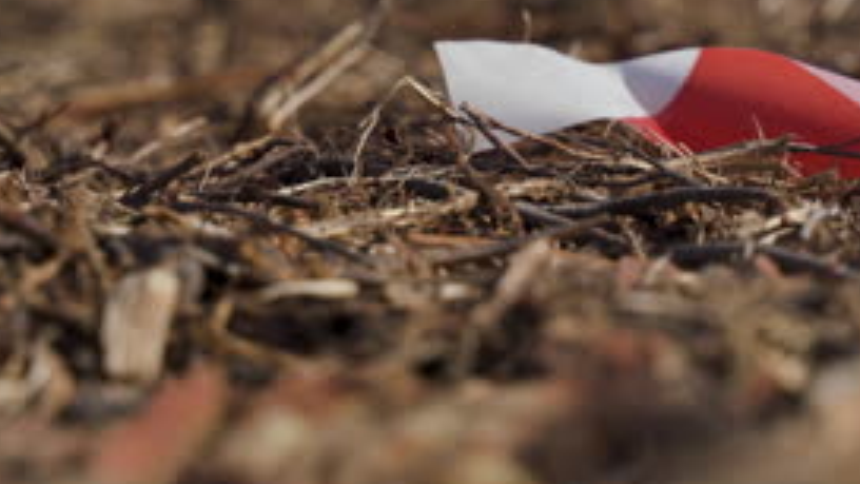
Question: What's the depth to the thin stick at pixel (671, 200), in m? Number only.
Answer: 0.67

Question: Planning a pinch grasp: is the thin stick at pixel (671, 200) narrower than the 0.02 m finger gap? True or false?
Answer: true

